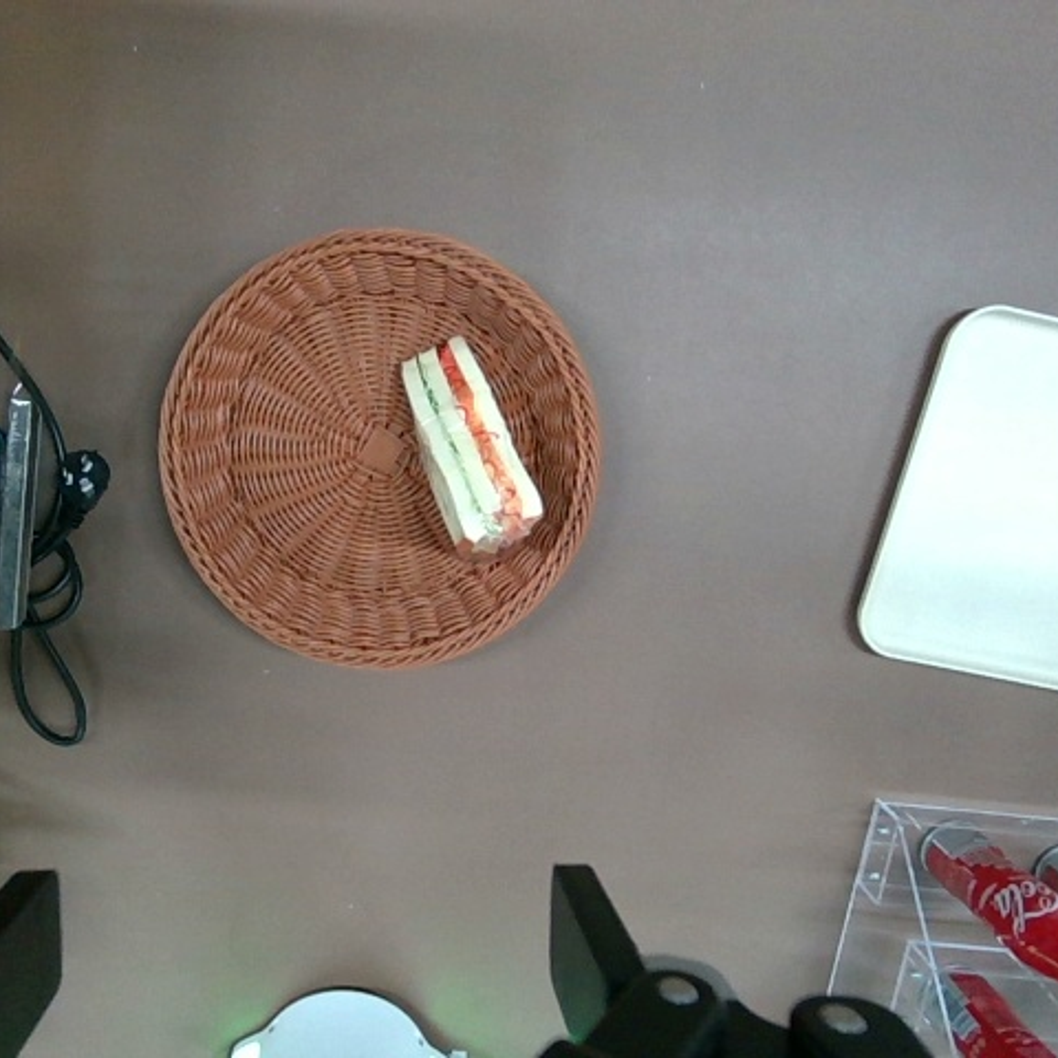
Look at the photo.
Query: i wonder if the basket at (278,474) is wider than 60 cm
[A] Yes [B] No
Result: B
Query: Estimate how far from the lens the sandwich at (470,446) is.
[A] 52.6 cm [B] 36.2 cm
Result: A
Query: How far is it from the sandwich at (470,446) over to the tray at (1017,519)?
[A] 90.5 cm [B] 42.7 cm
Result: B
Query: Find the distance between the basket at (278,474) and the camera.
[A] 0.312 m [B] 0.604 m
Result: B
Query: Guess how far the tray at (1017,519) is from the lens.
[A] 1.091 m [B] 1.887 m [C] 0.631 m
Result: C
